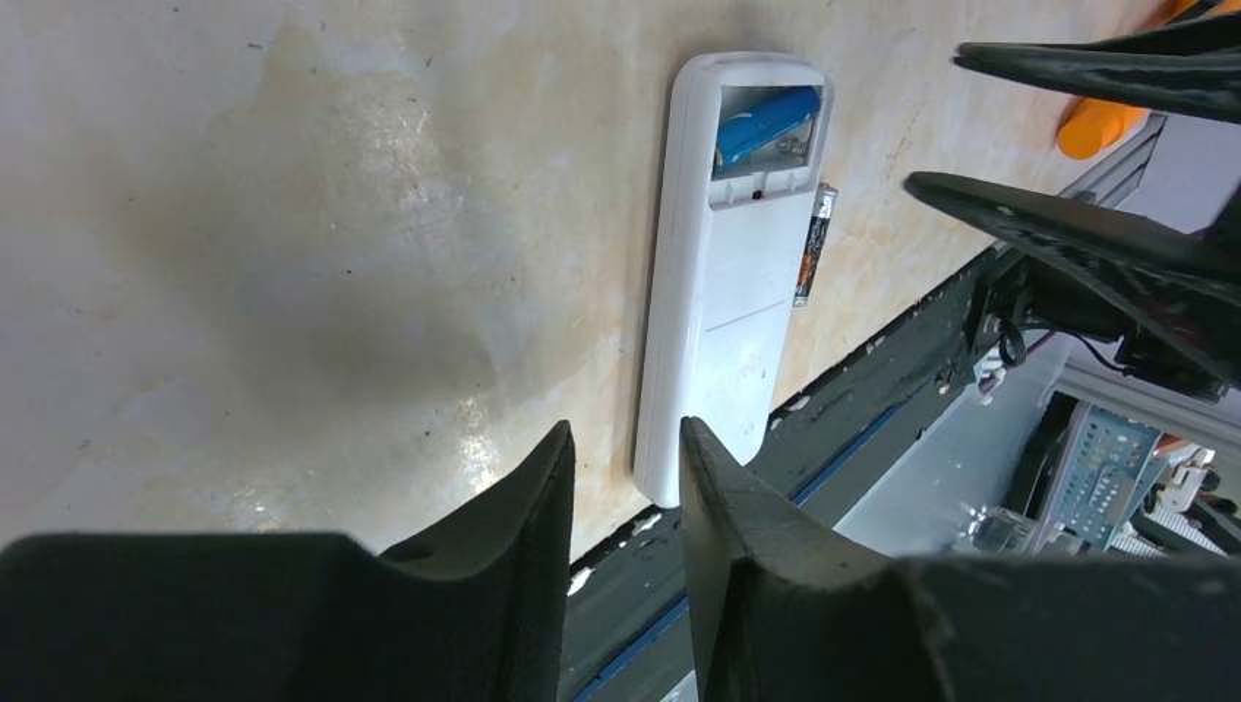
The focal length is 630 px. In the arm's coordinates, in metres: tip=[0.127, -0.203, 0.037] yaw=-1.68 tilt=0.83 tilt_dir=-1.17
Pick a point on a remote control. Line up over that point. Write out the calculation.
Remote control: at (726, 293)
Going straight down, the gripper lands at: (557, 387)
Error right in the picture ≈ 0.045 m
Error up in the picture ≈ 0.019 m
Picture right, in the arm's axes = (cos(yaw), sin(yaw)) = (cos(-1.68), sin(-1.68)) = (-0.109, -0.994)
Picture up, in the arm's axes = (-sin(yaw), cos(yaw)) = (0.994, -0.109)
Move = error right * picture right + error up * picture up = 0.045 * (-0.109, -0.994) + 0.019 * (0.994, -0.109) = (0.014, -0.047) m
Goal = tip + move = (0.127, -0.203) + (0.014, -0.047) = (0.141, -0.250) m
Length of the move = sqrt(0.014^2 + (-0.047)^2) = 0.049 m
Lined up before the move (within 0.02 m)? 0.049 >= 0.02, so no
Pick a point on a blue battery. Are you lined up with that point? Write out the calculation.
Blue battery: at (766, 122)
Going straight down, the gripper lands at: (557, 387)
Error right in the picture ≈ 0.057 m
Error up in the picture ≈ 0.063 m
Picture right, in the arm's axes = (cos(yaw), sin(yaw)) = (cos(-1.68), sin(-1.68)) = (-0.109, -0.994)
Picture up, in the arm's axes = (-sin(yaw), cos(yaw)) = (0.994, -0.109)
Move = error right * picture right + error up * picture up = 0.057 * (-0.109, -0.994) + 0.063 * (0.994, -0.109) = (0.056, -0.064) m
Goal = tip + move = (0.127, -0.203) + (0.056, -0.064) = (0.183, -0.267) m
Length of the move = sqrt(0.056^2 + (-0.064)^2) = 0.085 m
Lined up (within 0.02 m)? 0.085 >= 0.02, so no
